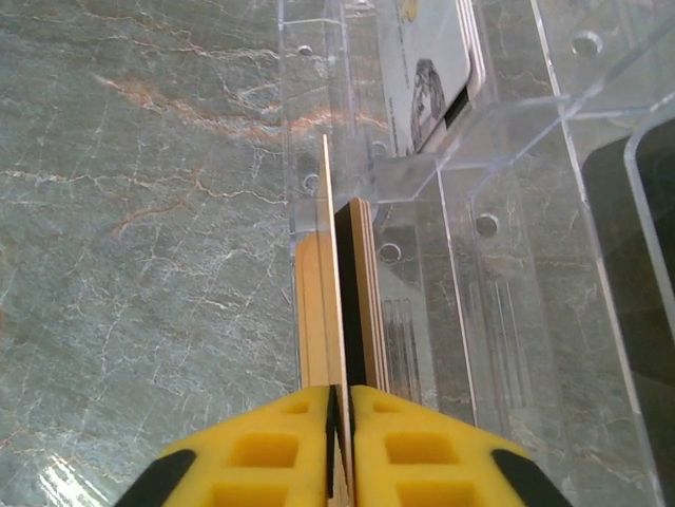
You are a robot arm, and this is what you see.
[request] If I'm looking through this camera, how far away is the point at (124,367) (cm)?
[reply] 15.0 cm
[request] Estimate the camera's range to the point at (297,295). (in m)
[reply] 0.150 m
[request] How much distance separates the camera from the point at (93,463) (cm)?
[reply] 14.2 cm
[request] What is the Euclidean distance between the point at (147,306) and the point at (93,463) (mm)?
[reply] 56 mm
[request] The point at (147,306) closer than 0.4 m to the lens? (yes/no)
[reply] Yes
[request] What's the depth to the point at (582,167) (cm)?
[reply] 16.2 cm
